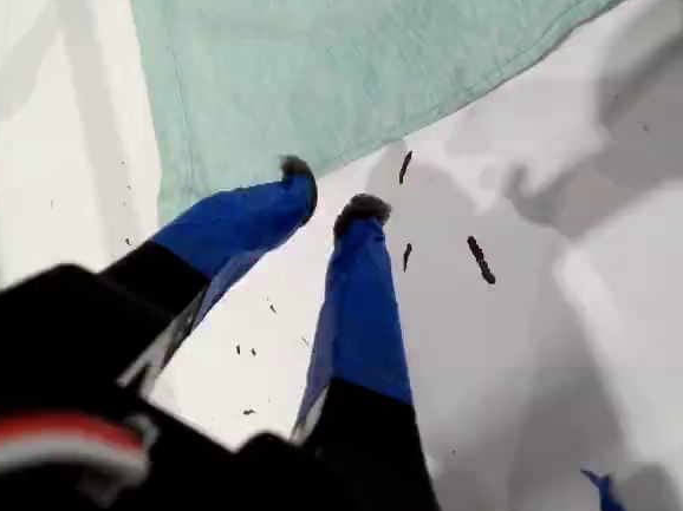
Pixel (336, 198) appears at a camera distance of 18.3 centimeters.
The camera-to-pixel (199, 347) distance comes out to 23.7 centimeters.
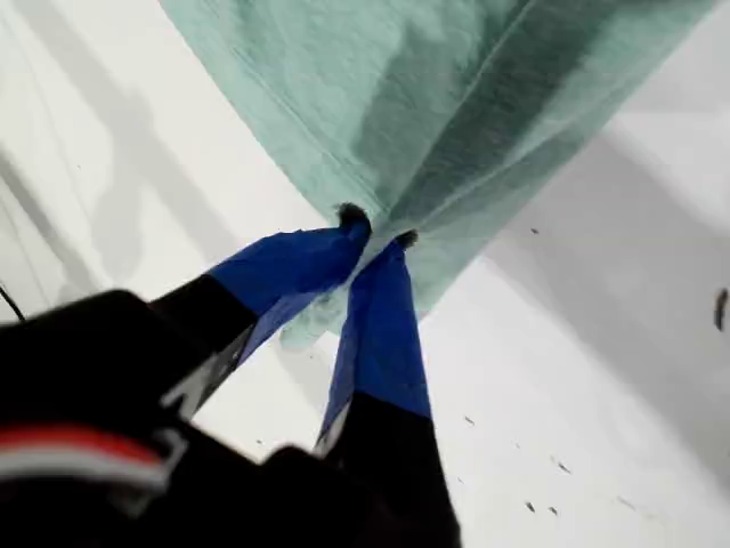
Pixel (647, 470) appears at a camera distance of 16.7 centimeters.
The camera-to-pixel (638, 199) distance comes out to 13.4 centimeters.
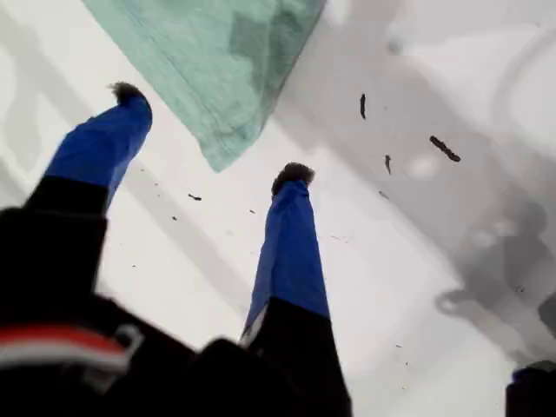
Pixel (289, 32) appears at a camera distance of 17.4 centimeters.
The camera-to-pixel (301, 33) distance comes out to 17.1 centimeters.
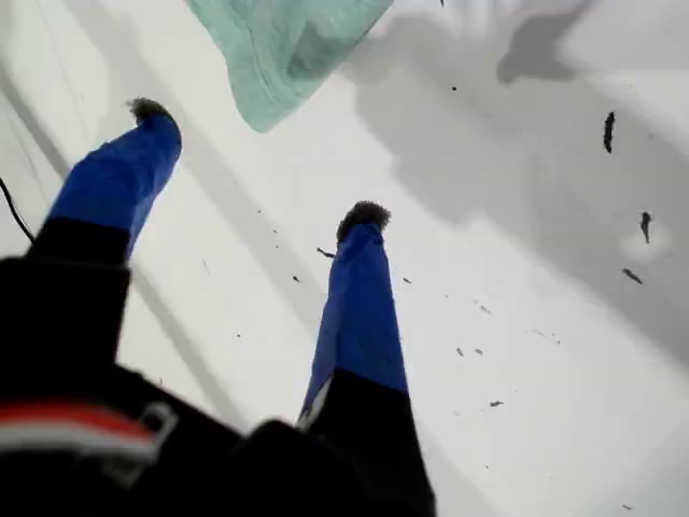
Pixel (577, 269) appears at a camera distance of 15.8 centimeters.
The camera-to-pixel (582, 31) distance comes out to 12.9 centimeters.
